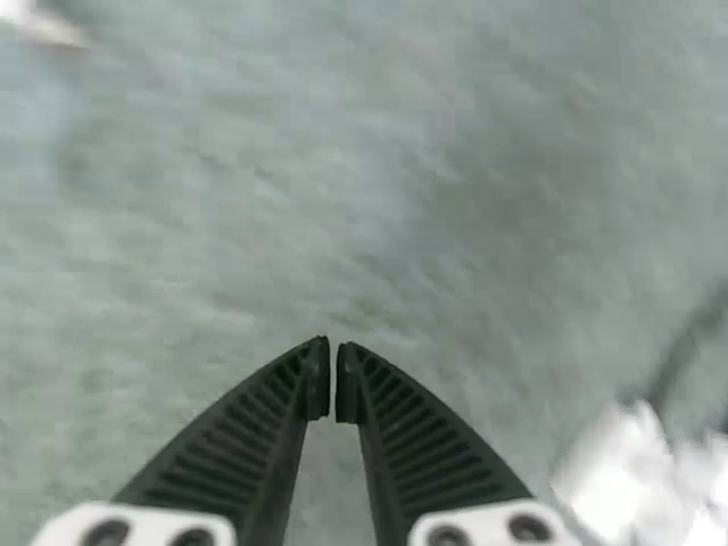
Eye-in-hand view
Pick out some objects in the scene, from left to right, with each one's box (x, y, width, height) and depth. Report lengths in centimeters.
1. white object: [31, 503, 204, 43]; 7.0 cm
2. white object: [552, 402, 121, 143]; 24.7 cm

